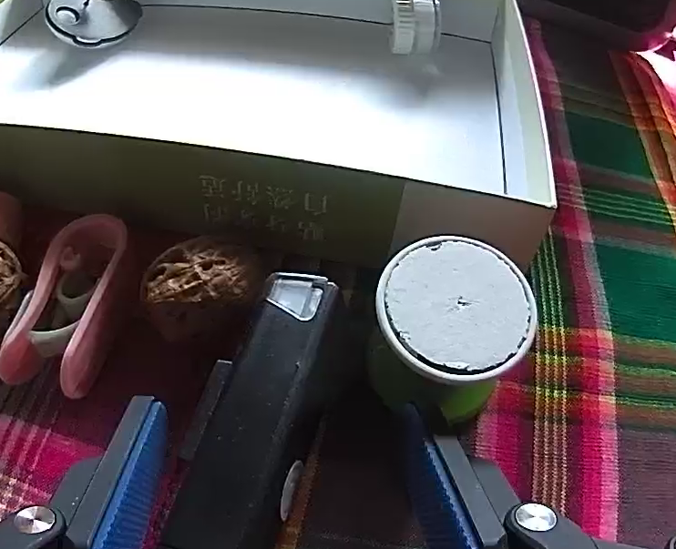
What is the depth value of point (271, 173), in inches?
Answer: 5.1
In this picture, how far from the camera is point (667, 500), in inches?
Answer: 4.6
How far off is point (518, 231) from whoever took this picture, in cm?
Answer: 13.1
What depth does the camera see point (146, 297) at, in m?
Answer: 0.121
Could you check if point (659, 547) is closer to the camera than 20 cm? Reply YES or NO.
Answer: YES
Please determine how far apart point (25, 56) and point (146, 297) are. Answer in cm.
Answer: 17.6
